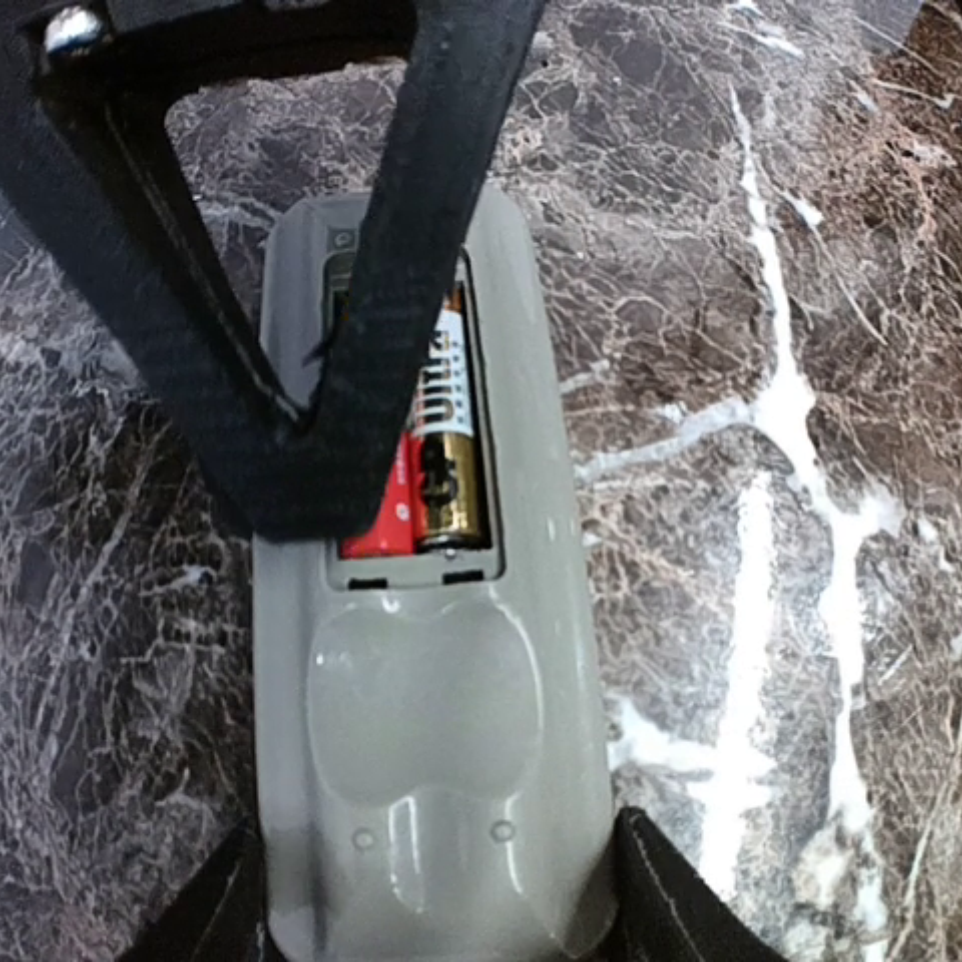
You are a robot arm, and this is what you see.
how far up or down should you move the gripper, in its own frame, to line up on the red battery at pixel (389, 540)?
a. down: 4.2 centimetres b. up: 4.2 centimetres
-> b
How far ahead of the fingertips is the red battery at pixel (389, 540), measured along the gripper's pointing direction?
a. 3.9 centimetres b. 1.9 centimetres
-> b
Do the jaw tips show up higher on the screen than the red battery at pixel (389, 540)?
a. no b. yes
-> a
